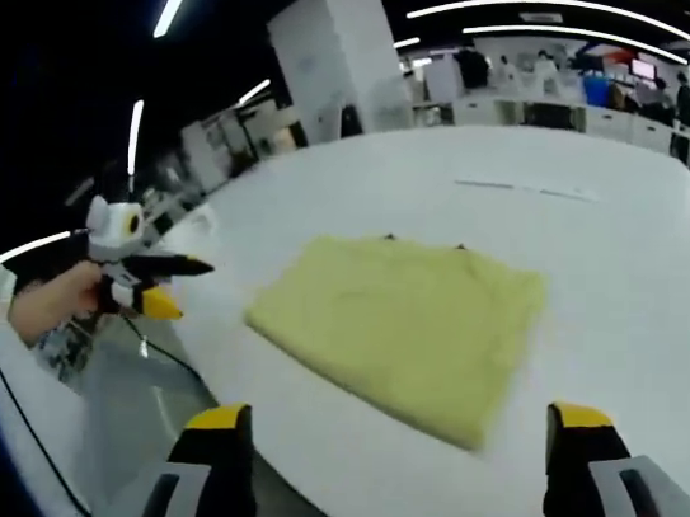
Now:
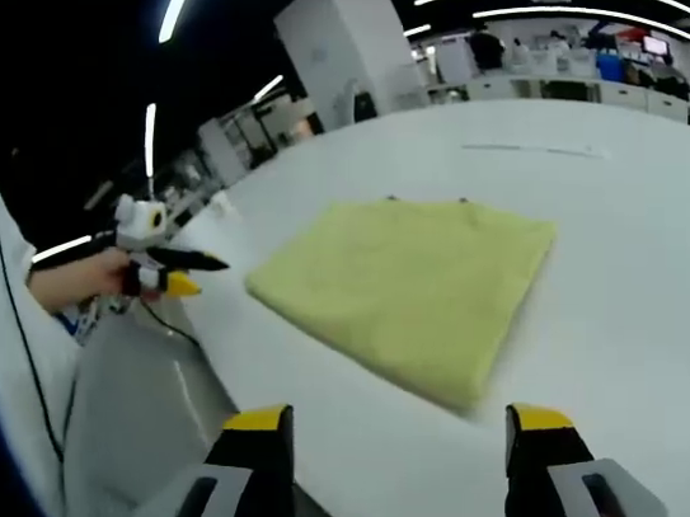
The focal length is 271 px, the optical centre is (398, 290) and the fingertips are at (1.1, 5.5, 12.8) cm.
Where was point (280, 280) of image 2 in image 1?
[279, 313]
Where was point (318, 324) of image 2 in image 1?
[321, 361]
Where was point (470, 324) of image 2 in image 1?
[475, 375]
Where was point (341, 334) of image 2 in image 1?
[345, 373]
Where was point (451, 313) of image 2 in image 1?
[457, 364]
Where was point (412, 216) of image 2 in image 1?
[411, 259]
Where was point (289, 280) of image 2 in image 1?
[290, 317]
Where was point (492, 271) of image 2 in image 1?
[491, 323]
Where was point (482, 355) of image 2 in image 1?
[486, 402]
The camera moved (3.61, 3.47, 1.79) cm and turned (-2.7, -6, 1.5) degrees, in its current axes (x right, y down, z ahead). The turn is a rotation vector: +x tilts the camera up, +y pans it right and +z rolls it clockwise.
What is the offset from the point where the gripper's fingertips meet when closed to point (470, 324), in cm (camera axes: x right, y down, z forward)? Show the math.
Same point in image 1: (475, 375)
Lens distortion: too large to triangulate
Depth by eye: about 18.3 cm
Right of the camera = (x - centre x) * depth / focal length = (470 - 398) * 18.3 / 271 = 4.9 cm
Down from the camera = (y - centre y) * depth / focal length = (324 - 290) * 18.3 / 271 = 2.3 cm
From the fingertips = (right, down, depth) - fingertips = (4.9, 2.3, 18.3) - (1.1, 5.5, 12.8) = (3.8, -3.2, 5.5) cm
Would closing now pinch that exact spot? no
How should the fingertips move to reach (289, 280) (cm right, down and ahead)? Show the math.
Same point in image 1: (290, 317)
Lens distortion: small
With the camera's turn undone = (290, 317) rotated by (2.7, 6, -1.5) degrees = (323, 306)
Shift in x = 323 - 289 = 34 px
Pixels from centre = 323 - 398 = -75 px
Depth = (focal length * move right - pixels from centre * move ahead) / shift = (271 * 3.61 - (-75) * 1.79) / 34 = (978.31 - (-134.25)) / 34 = 1112.56 / 34 = 32.7 cm
Right of the camera: about -14.0 cm
Down from the camera: about -1.4 cm
From the fingertips = (right, down, depth) - fingertips = (-14.0, -1.4, 32.7) - (1.1, 5.5, 12.8) = (-15.1, -6.9, 19.9) cm
Would closing now pinch that exact spot? no
